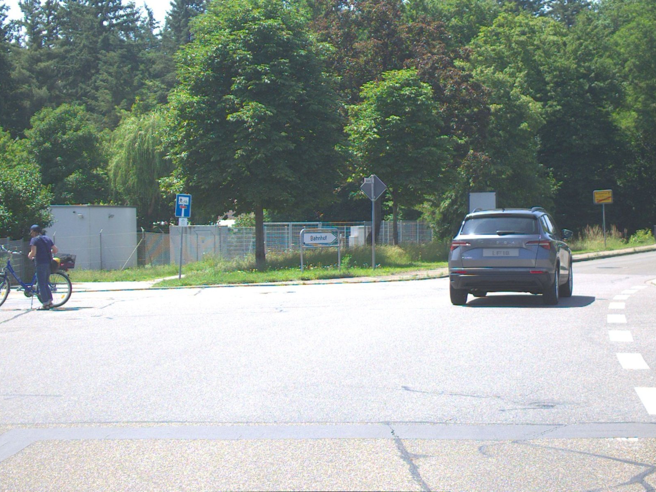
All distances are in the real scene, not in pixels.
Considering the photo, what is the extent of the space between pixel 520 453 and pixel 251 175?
37.0 meters

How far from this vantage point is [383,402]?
11.4 m

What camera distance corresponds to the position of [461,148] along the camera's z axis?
50853 mm

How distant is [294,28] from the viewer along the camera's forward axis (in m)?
46.8

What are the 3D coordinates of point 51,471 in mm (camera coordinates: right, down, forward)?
(-1698, 1377, 8636)

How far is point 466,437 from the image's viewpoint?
9.84 meters

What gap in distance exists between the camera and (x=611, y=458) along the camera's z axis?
9086 mm

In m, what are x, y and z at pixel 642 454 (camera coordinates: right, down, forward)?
(2.06, 1.35, 9.21)

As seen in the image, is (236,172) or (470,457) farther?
(236,172)

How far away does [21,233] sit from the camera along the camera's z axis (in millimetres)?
47295

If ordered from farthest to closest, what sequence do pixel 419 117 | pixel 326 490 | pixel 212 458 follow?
1. pixel 419 117
2. pixel 212 458
3. pixel 326 490

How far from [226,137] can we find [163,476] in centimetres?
3730

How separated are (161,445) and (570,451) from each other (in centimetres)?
273

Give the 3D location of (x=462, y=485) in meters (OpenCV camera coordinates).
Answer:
(0.78, 1.37, 8.13)

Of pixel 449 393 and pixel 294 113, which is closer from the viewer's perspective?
pixel 449 393

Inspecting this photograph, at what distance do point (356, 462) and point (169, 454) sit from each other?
1284 millimetres

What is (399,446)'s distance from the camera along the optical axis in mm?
9543

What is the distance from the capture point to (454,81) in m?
53.7

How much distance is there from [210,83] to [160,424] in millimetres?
36711

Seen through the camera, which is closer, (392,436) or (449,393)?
(392,436)

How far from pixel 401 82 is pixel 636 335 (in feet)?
111

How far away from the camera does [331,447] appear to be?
30.6 ft

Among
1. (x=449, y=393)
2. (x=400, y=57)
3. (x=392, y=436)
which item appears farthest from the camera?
(x=400, y=57)
